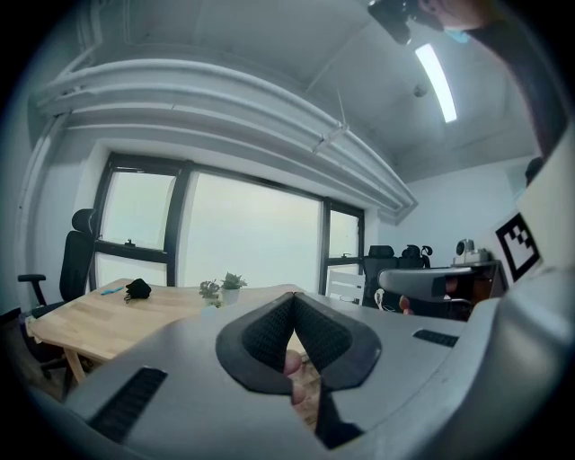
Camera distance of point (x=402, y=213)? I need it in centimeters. 235.7
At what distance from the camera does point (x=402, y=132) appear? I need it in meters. 1.751
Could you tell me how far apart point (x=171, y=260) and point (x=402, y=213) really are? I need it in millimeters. 3722
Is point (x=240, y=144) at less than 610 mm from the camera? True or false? False
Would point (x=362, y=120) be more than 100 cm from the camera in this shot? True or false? True
